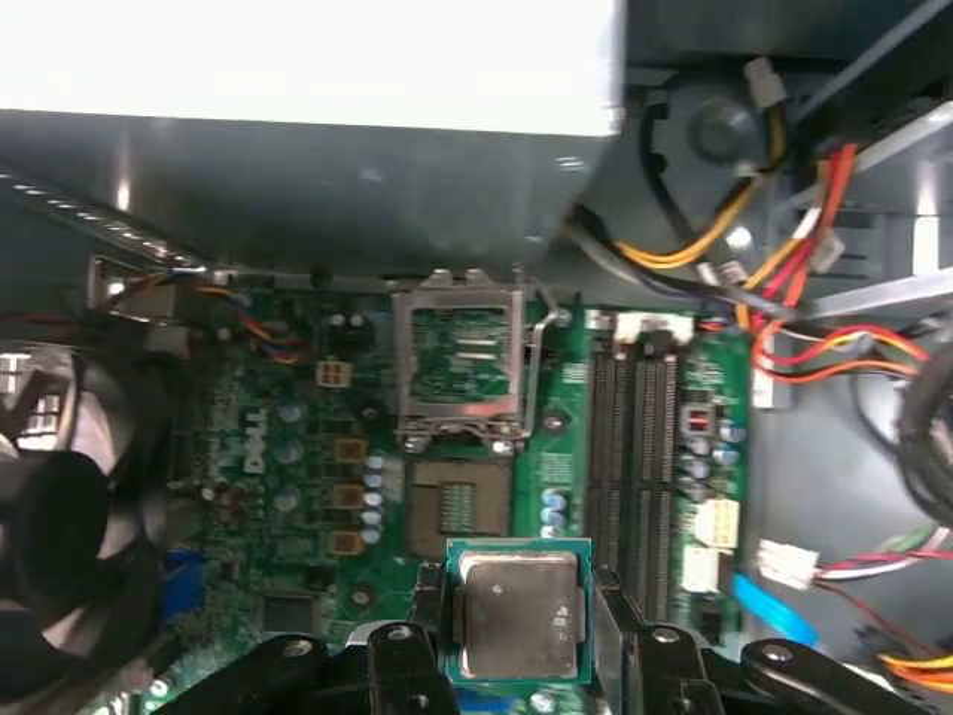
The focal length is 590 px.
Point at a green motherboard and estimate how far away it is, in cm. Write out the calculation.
Pixel: (322, 517)
Opposite edges: (202, 496), (738, 518)
Size in the image = √((738 − 202)² + (518 − 496)²) = 536 px
Physical size ≈ 21.1 cm
Distance from the camera = focal length × physical size ÷ size in the image = 590 × 21.1 ÷ 536 = 23.2 cm
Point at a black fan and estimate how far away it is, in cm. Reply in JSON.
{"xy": [84, 413], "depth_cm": 16.9}
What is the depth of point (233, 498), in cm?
23.7
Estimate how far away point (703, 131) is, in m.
0.257
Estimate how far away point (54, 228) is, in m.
0.176
